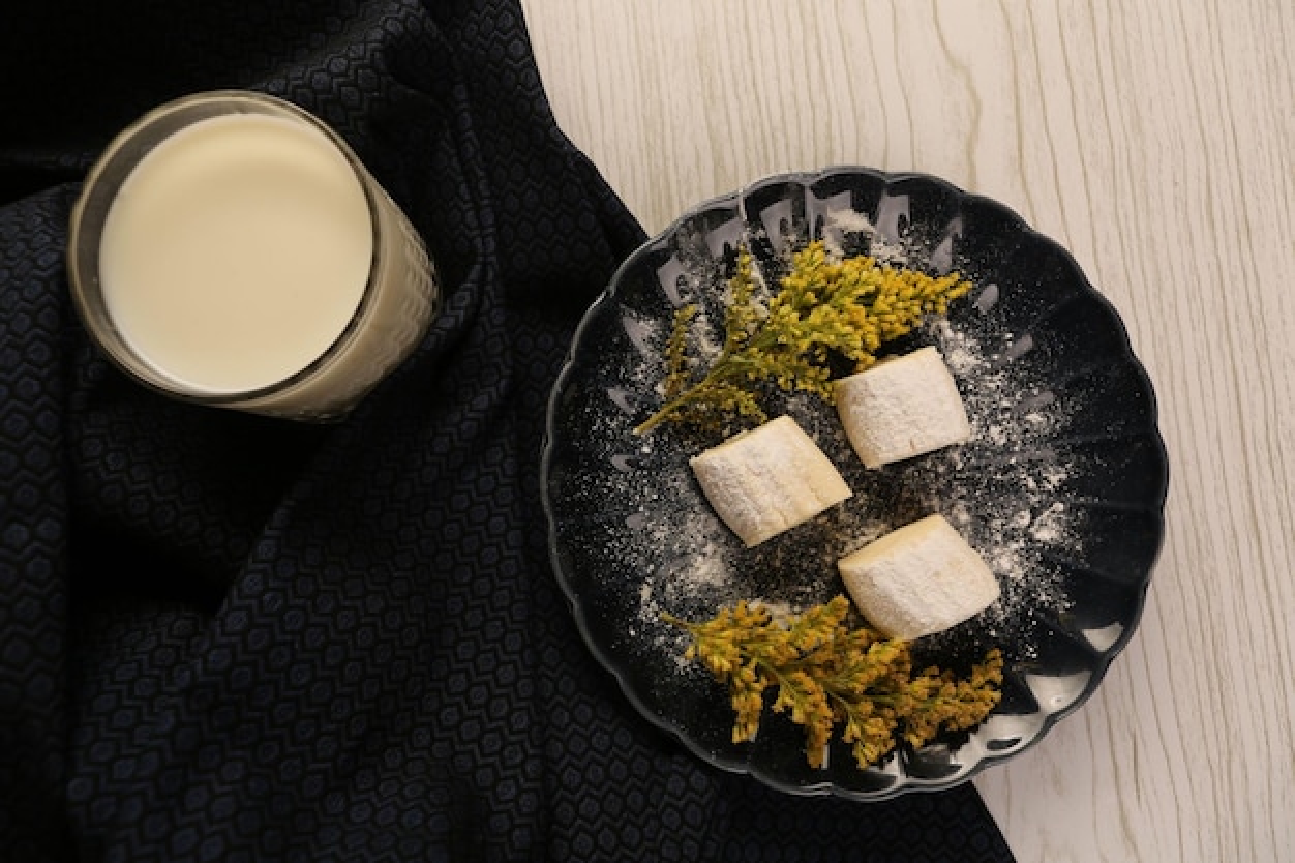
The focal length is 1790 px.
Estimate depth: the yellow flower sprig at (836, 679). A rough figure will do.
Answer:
around 494 millimetres
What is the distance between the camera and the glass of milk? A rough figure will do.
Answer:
around 471 millimetres
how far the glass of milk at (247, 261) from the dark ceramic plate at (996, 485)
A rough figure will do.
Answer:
around 220 millimetres
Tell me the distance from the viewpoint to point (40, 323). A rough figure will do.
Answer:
around 485 millimetres
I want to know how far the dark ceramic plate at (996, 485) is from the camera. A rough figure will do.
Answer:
around 518 millimetres
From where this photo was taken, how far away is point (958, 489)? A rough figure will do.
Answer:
around 518 millimetres
